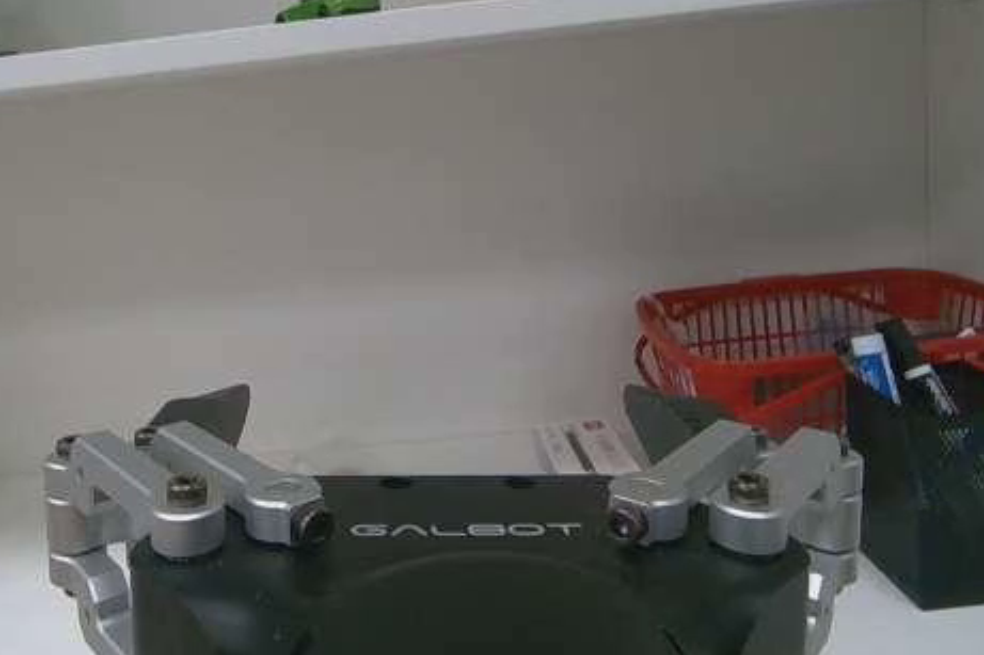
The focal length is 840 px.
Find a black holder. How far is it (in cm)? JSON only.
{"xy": [948, 487], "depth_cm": 43.3}
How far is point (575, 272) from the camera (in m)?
0.692
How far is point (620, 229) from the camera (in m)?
0.686
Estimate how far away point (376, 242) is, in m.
0.695
